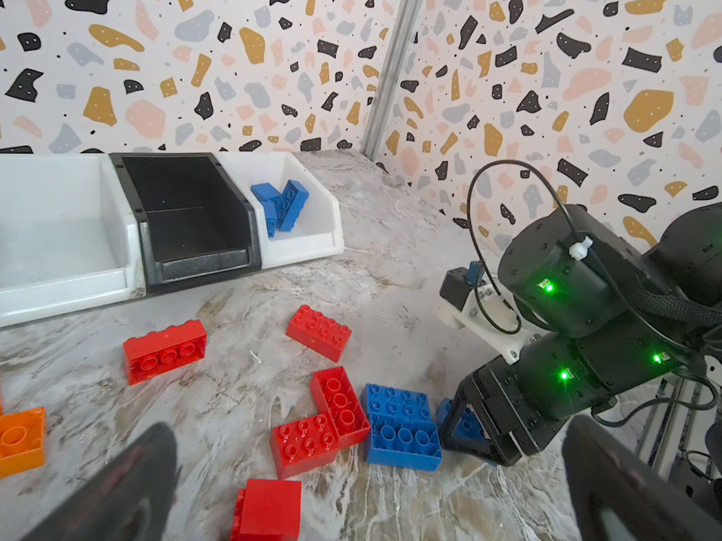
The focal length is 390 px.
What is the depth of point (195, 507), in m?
0.279
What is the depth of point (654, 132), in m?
0.612
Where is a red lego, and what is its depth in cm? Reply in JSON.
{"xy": [315, 331], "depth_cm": 41.9}
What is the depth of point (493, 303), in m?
0.354
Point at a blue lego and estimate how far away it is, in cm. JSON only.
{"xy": [401, 443], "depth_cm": 34.2}
